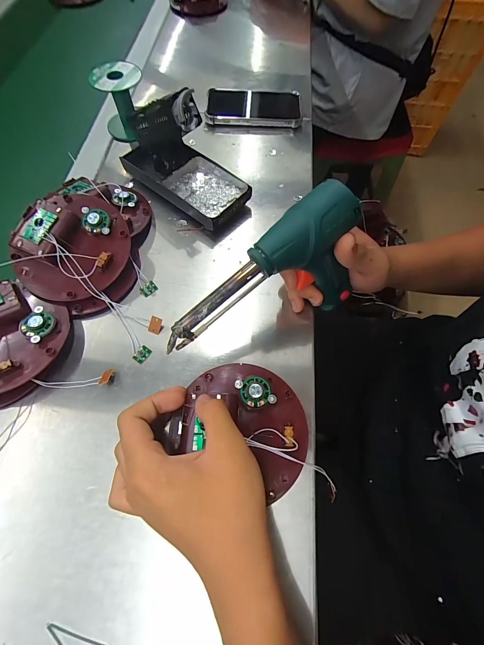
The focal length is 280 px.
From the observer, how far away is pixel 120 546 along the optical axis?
8.85 inches

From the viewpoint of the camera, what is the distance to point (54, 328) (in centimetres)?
28.0

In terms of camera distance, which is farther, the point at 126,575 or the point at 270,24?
the point at 270,24

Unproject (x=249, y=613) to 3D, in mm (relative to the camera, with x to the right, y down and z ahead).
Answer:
(4, 159, 154)

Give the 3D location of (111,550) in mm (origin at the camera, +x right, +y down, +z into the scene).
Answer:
(-103, 180, 223)

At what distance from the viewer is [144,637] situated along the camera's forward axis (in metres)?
0.204

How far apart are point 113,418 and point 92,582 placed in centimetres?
11.9

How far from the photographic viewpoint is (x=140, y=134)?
0.339m

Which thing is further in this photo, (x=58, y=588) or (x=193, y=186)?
(x=193, y=186)

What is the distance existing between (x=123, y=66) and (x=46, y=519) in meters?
0.532

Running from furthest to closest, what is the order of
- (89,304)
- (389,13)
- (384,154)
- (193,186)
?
(384,154), (389,13), (193,186), (89,304)

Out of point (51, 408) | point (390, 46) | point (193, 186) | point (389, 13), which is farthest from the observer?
point (390, 46)

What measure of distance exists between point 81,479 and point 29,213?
0.875 feet

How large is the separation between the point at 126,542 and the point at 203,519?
0.342 ft

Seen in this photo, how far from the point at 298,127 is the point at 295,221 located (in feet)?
1.080

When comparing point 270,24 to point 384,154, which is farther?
point 384,154

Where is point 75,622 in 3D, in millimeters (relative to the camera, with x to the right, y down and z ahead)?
(-121, 218, 205)

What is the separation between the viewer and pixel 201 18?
595mm

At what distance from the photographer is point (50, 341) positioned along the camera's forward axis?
0.896 ft

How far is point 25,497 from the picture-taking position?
236 millimetres

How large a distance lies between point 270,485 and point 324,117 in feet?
2.933

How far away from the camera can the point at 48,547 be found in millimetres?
222

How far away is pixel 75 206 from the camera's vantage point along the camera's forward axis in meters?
0.312
